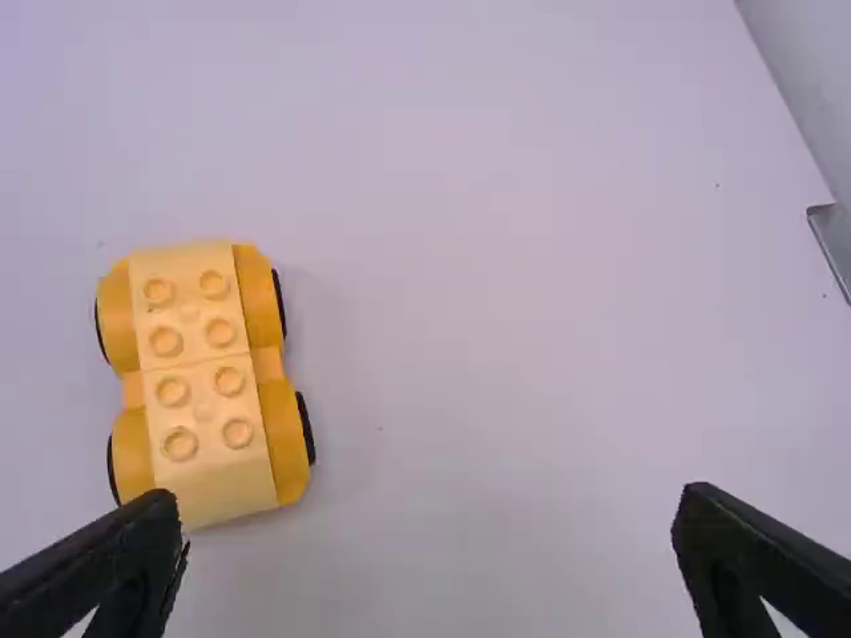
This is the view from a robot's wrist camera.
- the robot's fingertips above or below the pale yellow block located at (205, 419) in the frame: Below.
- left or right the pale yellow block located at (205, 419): Left.
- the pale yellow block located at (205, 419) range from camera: 0.154 m.
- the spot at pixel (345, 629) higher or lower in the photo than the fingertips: Lower.
